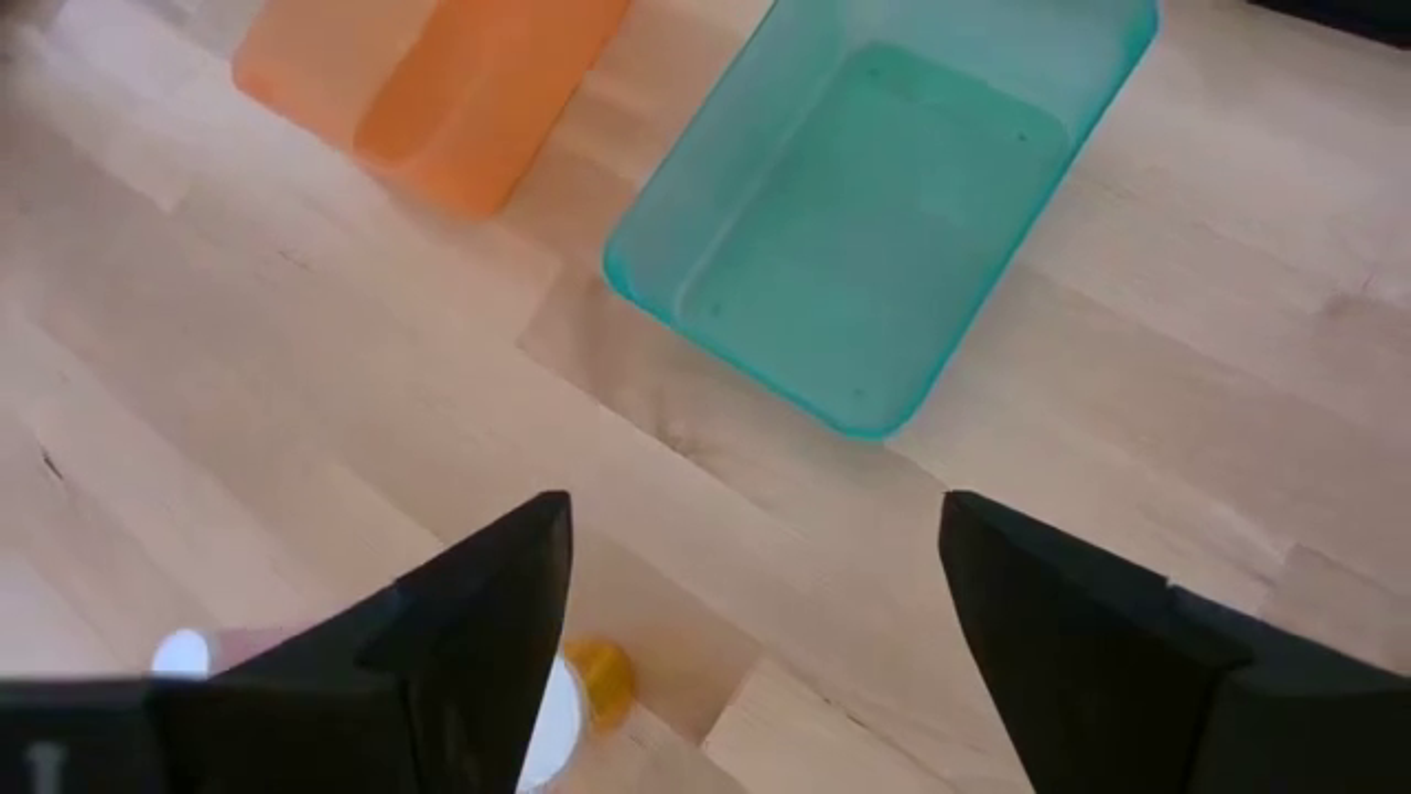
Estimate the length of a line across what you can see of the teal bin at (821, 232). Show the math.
True size: about 13.9 cm
Edges: (741, 55), (1024, 235)
Size in the image = sqrt((1024 - 741)^2 + (235 - 55)^2) = 335 px
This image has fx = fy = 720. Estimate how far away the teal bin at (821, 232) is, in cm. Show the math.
Depth = focal length * true size / size in the image = 720 * 13.9 / 335 = 29.9 cm
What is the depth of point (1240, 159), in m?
0.290
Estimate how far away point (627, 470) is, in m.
0.320
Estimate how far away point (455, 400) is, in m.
0.348
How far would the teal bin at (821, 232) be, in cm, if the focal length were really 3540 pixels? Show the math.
Depth = focal length * true size / size in the image = 3540 * 13.9 / 335 = 146.9 cm
